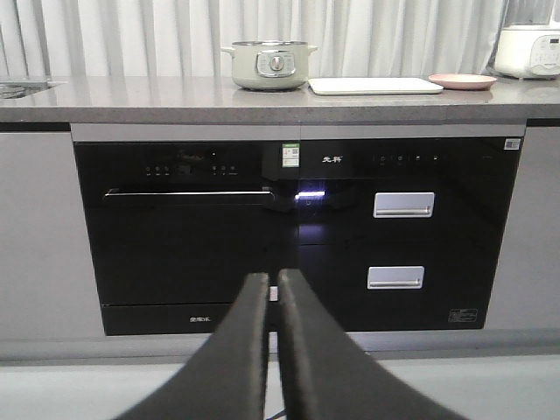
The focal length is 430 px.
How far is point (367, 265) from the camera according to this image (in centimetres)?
128.0

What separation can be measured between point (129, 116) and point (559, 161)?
3.715 feet

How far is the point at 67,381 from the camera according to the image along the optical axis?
51.91 inches

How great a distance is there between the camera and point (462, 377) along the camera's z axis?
52.35 inches

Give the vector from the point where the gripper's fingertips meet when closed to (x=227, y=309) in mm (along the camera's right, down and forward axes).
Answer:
(-130, 330, 1198)

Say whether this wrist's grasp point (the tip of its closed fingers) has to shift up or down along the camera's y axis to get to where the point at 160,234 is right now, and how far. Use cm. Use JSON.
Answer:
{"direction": "down", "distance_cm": 9.3}

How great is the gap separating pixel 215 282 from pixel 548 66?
1.319 m

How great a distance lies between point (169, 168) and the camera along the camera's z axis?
1.151 m

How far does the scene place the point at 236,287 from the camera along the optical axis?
1291mm

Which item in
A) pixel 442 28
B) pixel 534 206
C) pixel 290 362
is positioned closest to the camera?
pixel 290 362

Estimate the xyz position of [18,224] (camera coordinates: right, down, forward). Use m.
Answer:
(-0.686, 0.091, 1.194)

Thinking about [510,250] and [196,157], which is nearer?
[196,157]

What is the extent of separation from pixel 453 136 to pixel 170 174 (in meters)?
0.752

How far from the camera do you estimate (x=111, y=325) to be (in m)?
1.330

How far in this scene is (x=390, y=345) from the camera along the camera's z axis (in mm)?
1397

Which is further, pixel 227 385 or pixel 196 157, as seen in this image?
pixel 196 157

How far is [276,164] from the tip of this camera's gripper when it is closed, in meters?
1.041

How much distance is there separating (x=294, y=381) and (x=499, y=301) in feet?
4.800

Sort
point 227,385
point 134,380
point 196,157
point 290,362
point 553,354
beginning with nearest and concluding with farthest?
point 227,385 → point 290,362 → point 196,157 → point 134,380 → point 553,354

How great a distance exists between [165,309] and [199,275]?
159mm

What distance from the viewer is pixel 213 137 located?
112.3 centimetres

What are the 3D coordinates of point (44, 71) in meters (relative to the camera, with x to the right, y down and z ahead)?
(-0.866, -0.461, 1.678)

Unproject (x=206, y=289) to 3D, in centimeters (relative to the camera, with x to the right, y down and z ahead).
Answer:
(-18.9, 29.2, 129.1)

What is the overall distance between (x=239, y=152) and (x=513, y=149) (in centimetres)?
72.4

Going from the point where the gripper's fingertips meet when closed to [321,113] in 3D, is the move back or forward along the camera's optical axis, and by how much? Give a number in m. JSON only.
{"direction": "forward", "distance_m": 0.974}

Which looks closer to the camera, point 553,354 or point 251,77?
point 251,77

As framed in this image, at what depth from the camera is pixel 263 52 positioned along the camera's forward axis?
1.247 metres
